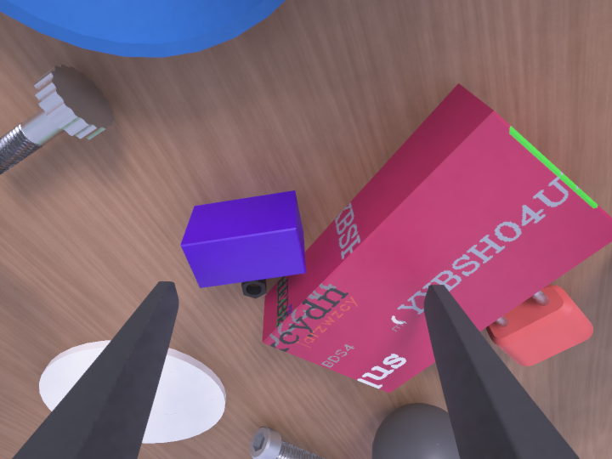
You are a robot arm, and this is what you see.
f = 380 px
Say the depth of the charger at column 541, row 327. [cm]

16.2

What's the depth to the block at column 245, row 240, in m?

0.119

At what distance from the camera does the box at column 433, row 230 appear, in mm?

117

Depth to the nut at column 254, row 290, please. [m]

0.162

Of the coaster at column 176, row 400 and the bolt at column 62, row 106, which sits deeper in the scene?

coaster

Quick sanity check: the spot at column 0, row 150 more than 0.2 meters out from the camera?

no

